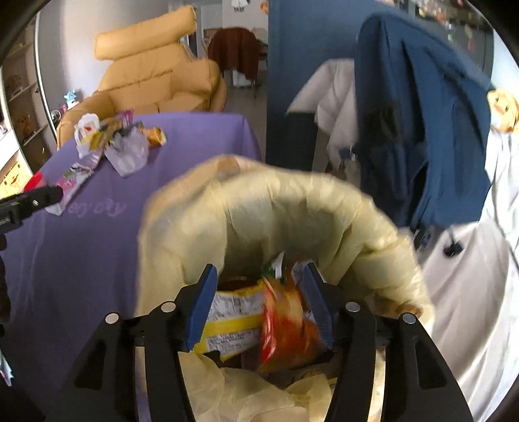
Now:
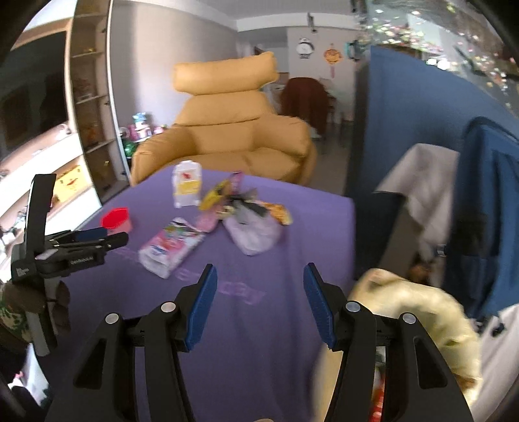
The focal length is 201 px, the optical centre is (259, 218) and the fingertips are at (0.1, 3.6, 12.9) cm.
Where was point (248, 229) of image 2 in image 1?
[125, 155]
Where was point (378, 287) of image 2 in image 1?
[234, 176]
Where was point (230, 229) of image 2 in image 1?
[110, 159]
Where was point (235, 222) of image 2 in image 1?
[114, 152]
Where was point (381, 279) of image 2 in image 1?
[238, 166]
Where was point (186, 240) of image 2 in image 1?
[76, 178]
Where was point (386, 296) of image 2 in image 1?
[246, 186]
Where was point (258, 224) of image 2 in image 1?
[133, 149]
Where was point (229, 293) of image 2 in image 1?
[99, 211]
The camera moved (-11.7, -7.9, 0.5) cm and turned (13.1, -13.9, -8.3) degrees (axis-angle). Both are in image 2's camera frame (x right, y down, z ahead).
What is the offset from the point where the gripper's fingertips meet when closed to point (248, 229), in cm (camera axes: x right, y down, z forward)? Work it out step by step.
In image 1: (125, 155)
Lens distortion: too large to triangulate
Depth: about 31.2 cm
Right of the camera = (x - centre x) * depth / focal length = (248 - 259) * 31.2 / 201 = -1.7 cm
Down from the camera = (y - centre y) * depth / focal length = (229 - 218) * 31.2 / 201 = 1.7 cm
Offset = (right, down, depth) - fingertips = (-1.7, 1.7, 31.2) - (0.1, 3.6, 12.9) = (-1.8, -1.9, 18.3) cm
Is that point where the fingertips would close? no
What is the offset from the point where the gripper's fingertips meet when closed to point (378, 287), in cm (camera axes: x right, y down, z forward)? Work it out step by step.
In image 1: (234, 176)
Lens distortion: too large to triangulate
Depth: about 19.9 cm
Right of the camera: about 14.2 cm
Down from the camera: about 8.3 cm
Offset = (right, down, depth) - fingertips = (14.2, 8.3, 19.9) - (0.1, 3.6, 12.9) = (14.1, 4.7, 7.0) cm
Is that point where the fingertips would close? no
